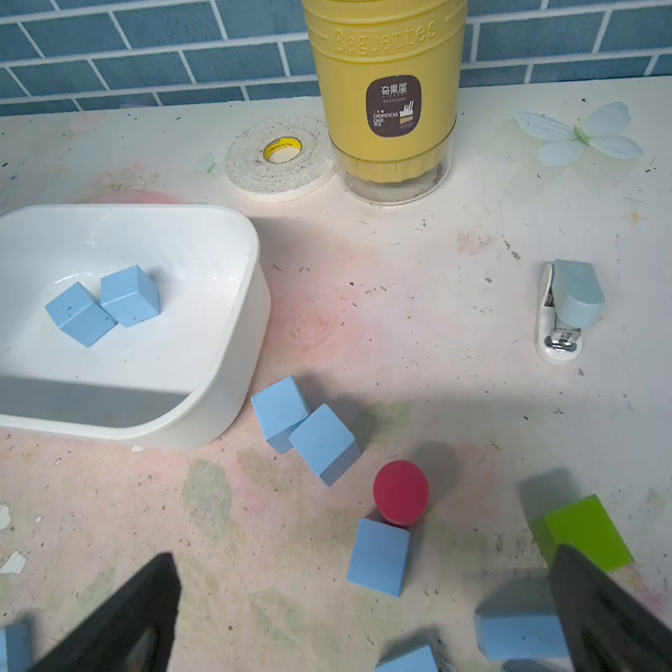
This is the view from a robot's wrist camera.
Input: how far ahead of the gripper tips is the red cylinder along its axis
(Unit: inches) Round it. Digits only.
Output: 3
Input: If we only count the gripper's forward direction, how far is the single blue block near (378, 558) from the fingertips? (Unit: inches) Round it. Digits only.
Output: 3
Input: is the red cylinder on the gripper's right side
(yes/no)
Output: Yes.
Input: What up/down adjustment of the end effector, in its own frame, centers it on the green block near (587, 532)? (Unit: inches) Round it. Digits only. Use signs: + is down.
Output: 3
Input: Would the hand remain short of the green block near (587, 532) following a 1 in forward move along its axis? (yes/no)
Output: Yes.
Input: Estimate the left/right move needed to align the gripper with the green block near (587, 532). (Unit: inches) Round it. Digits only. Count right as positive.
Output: 4
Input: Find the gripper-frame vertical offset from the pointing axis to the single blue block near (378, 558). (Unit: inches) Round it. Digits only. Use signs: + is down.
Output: 4
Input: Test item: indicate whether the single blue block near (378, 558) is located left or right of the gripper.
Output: right
